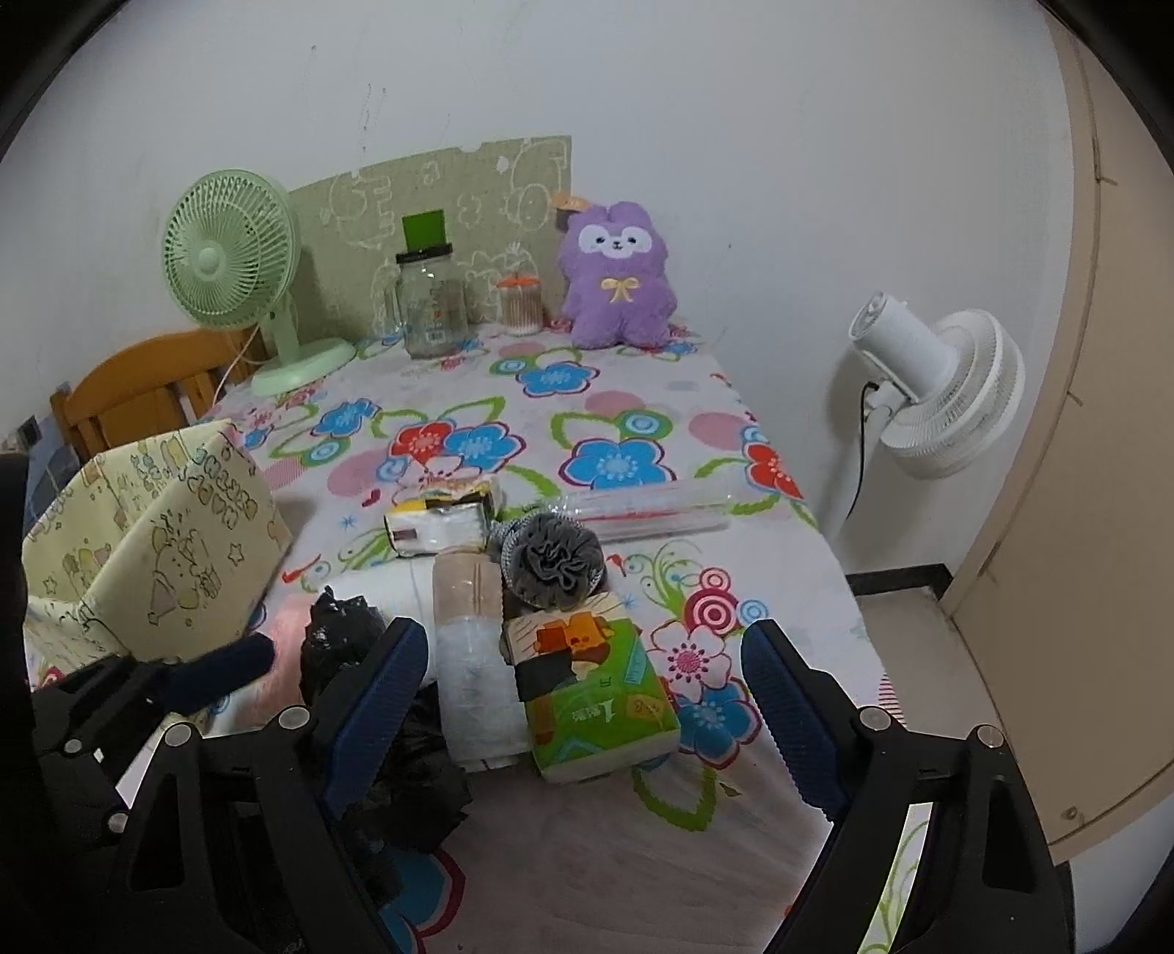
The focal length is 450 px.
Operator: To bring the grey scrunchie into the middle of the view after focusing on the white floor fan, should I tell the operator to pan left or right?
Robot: Left
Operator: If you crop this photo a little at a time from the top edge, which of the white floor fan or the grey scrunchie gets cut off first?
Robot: The white floor fan
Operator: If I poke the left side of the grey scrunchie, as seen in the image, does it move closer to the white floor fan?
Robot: Yes
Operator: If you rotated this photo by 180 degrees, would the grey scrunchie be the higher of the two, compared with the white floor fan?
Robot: Yes
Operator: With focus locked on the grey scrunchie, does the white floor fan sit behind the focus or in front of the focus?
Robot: Behind the focus
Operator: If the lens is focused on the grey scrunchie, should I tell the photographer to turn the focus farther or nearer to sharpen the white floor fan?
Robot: Farther
